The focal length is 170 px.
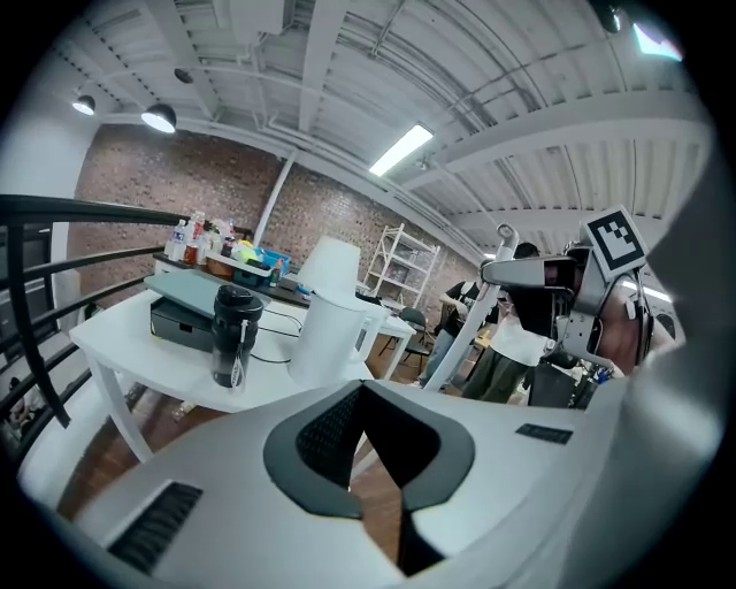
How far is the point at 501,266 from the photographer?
0.165m

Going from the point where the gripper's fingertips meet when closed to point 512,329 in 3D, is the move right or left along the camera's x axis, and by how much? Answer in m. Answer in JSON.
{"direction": "right", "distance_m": 1.144}

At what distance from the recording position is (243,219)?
246.0 centimetres

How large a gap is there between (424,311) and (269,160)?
4.646m

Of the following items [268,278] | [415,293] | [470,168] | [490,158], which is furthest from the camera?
[415,293]

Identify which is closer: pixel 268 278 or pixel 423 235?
pixel 268 278

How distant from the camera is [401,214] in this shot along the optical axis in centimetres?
351.2

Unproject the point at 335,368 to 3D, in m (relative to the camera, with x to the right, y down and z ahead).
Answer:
(-0.068, 0.184, 0.382)

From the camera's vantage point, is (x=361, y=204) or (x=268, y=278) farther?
(x=361, y=204)

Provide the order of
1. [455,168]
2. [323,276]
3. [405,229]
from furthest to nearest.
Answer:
[405,229]
[455,168]
[323,276]

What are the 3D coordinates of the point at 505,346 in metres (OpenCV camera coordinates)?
(1.097, 0.443, 1.099)

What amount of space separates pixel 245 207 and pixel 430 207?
3.328 metres

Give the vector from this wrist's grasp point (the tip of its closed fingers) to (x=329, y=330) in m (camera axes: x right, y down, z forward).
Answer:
(-0.081, 0.033, 0.247)

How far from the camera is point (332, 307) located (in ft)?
1.151

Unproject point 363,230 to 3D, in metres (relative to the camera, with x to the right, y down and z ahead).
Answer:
(-0.007, -1.179, 3.339)

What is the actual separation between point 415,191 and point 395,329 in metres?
3.327

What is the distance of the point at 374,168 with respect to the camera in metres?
2.133

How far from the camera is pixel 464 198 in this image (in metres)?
2.851

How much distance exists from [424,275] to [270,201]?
348.9cm

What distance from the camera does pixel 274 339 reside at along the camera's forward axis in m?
0.495

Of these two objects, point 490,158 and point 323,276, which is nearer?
point 323,276

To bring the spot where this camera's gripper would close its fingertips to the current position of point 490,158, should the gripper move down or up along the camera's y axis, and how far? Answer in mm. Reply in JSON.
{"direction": "up", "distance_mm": 1478}

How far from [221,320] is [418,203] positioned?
3.659m

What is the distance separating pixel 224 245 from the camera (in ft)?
2.672

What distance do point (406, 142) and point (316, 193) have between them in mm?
1927

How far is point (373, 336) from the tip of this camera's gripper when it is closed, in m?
0.359

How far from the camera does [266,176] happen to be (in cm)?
243.1
